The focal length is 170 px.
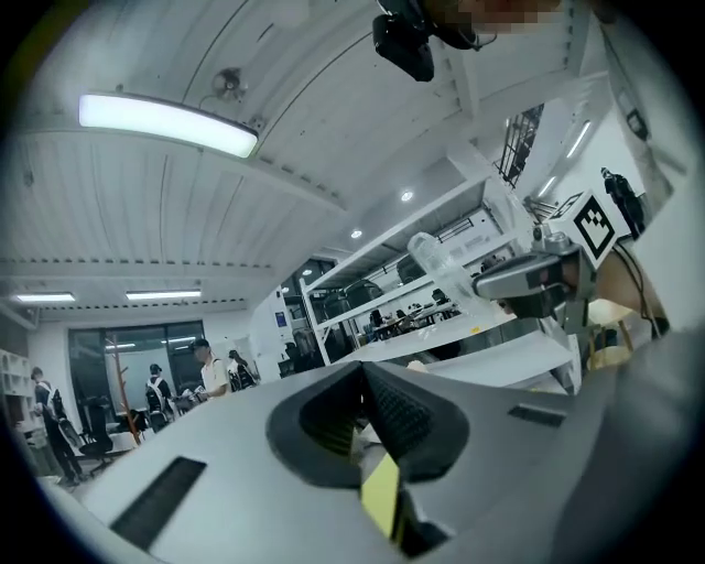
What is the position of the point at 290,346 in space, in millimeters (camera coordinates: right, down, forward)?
(-1775, 1740, 4109)

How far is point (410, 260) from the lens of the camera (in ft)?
4.336

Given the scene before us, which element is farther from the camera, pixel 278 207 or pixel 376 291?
pixel 278 207

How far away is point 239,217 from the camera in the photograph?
1654 mm

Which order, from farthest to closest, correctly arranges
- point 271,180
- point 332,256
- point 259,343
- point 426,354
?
point 332,256 > point 259,343 > point 426,354 > point 271,180

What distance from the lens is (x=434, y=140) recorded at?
4.662 ft

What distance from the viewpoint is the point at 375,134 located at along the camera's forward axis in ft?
4.382

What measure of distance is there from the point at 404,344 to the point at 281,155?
1976 mm

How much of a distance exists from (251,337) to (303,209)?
3326mm

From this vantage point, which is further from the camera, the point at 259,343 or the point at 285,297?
the point at 285,297

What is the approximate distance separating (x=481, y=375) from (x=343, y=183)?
92.30 inches

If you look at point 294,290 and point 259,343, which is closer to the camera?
point 259,343

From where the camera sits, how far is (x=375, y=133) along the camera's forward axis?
52.08 inches

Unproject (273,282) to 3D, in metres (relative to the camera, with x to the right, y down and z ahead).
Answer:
(-1.728, 0.023, 3.256)

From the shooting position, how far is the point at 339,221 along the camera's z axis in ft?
7.153

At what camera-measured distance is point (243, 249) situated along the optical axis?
7.264 feet

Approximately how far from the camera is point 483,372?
3.186ft

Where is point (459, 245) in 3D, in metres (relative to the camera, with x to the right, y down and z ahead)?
(4.153, -1.469, 6.014)

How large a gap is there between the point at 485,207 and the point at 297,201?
201.2 cm

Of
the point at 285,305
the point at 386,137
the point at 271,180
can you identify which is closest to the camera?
the point at 271,180

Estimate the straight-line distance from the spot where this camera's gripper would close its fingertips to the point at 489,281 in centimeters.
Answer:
16.0

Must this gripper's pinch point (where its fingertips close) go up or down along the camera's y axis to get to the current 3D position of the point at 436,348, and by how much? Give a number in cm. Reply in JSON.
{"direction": "down", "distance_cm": 73.4}

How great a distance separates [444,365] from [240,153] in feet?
7.768

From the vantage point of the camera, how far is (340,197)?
6.800 ft

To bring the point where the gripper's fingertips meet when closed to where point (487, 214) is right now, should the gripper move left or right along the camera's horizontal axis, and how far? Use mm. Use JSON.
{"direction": "right", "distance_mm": 1212}

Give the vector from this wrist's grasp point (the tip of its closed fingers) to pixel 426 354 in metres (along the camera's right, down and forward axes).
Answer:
(0.792, 0.779, 1.623)

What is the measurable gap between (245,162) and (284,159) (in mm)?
394
